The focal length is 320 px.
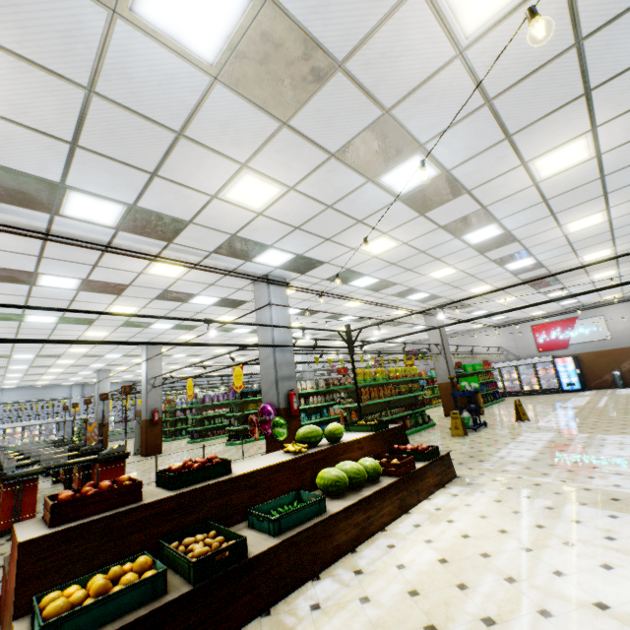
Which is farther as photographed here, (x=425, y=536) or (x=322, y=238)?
(x=322, y=238)

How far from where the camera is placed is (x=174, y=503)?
11.0ft

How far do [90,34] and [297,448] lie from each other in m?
5.18

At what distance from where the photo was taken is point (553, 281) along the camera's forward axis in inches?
497

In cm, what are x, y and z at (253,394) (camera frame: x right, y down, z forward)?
(-293, 377, 1498)

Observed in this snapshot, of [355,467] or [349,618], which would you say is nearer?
[349,618]

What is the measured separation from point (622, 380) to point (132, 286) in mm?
24391

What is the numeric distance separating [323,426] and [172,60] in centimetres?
1241

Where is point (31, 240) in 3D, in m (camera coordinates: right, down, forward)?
(-5.01, -1.31, 5.56)

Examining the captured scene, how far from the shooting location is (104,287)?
796 centimetres

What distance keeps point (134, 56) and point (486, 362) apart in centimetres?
2040

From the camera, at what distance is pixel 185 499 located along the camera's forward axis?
3.43m

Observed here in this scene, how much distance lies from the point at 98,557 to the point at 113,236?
4.97m

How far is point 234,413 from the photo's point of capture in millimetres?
14195

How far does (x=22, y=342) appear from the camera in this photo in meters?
3.88

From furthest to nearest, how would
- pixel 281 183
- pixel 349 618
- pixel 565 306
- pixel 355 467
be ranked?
pixel 565 306 → pixel 281 183 → pixel 355 467 → pixel 349 618

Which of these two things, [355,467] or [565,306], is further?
[565,306]

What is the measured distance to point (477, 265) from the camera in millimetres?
9672

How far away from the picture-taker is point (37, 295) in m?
7.94

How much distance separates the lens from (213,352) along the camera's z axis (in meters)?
20.0

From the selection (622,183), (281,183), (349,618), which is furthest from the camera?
(622,183)

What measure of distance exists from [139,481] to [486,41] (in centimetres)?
572

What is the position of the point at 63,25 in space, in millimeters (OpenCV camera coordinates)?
(-2079, -2396, 2604)
